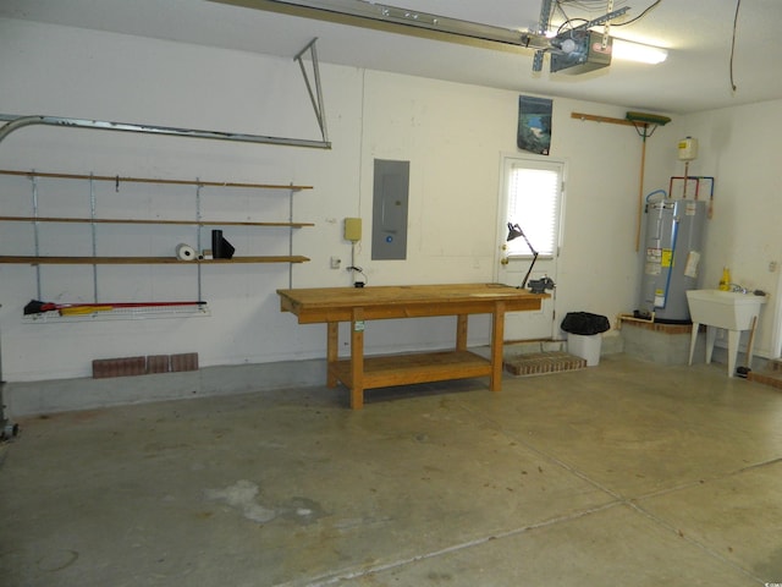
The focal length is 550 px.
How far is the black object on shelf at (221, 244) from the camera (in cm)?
426.6
